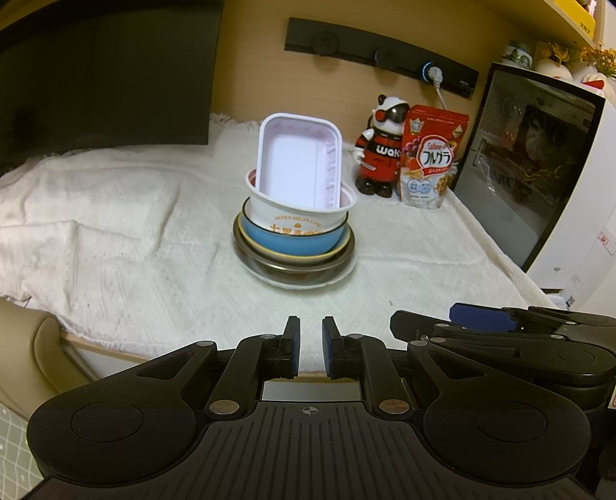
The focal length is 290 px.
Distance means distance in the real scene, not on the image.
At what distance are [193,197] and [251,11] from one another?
45.6 centimetres

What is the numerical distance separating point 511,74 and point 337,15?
42.0 cm

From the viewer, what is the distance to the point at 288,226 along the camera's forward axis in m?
0.333

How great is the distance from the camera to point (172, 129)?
1.710 feet

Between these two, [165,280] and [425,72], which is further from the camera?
[425,72]

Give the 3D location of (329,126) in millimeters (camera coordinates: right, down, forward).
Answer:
(29, -181, 384)

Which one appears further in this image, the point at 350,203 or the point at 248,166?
the point at 248,166

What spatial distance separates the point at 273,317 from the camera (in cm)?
35.6

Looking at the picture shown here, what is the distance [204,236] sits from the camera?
0.449 m

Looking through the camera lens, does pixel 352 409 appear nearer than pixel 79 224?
Yes

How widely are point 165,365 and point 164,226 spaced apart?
1.377 ft

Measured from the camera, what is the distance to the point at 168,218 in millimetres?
452

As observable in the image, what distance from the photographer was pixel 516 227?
18.81 inches

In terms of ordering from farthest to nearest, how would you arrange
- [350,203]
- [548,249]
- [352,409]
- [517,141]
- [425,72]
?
[425,72]
[517,141]
[548,249]
[350,203]
[352,409]

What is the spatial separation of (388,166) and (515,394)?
62.2 cm

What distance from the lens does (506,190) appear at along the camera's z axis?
52.2cm

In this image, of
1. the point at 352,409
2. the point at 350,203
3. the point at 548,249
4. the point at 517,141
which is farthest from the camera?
the point at 517,141

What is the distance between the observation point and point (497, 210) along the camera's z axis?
1.775ft

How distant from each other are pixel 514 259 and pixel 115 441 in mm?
629

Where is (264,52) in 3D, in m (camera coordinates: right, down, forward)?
(-0.104, -0.467, 0.547)

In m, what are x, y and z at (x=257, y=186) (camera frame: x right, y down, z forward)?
(-0.066, -0.085, 0.359)

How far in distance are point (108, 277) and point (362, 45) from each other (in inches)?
27.01

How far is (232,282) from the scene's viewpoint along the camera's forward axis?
0.388 meters
